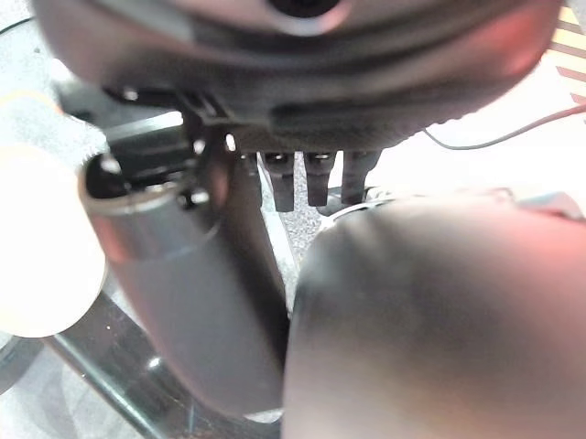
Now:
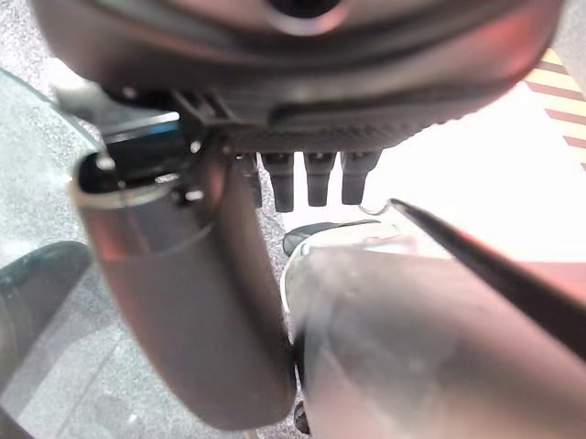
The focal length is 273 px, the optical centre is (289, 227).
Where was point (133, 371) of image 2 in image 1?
hidden
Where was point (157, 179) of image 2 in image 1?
moved
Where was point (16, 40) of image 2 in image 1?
out of view
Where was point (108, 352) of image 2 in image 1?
hidden
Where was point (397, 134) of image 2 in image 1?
on the gripper
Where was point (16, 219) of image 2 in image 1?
hidden
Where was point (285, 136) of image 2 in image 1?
on the gripper
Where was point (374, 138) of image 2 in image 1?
on the gripper
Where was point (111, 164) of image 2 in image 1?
on the gripper
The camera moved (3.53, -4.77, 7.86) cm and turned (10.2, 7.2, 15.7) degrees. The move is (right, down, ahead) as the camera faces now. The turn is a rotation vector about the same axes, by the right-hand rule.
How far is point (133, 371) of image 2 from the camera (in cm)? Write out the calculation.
In image 1: hidden, so can't triangulate
Depth ≈ 49.8 cm
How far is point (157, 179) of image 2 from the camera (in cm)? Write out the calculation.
In image 1: it moved, so can't triangulate
Depth ≈ 5.5 cm
